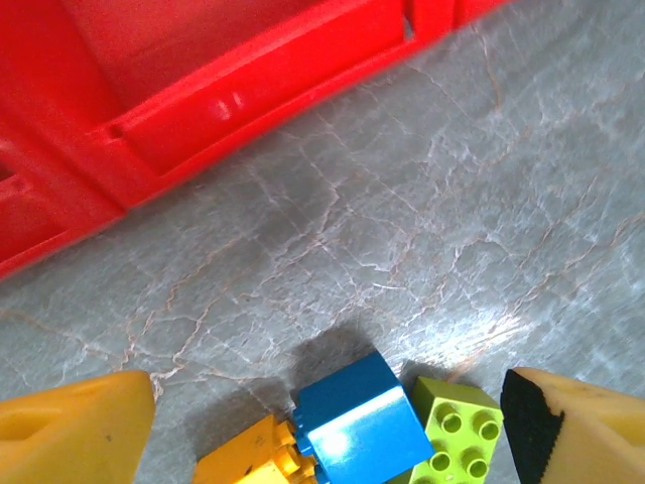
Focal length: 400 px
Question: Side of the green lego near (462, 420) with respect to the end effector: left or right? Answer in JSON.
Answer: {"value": "right"}

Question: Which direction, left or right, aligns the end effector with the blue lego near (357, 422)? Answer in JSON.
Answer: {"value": "right"}

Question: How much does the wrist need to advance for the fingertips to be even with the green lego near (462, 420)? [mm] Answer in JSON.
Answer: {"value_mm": 39}

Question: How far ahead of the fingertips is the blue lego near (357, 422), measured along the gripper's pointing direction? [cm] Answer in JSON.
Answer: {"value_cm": 3}

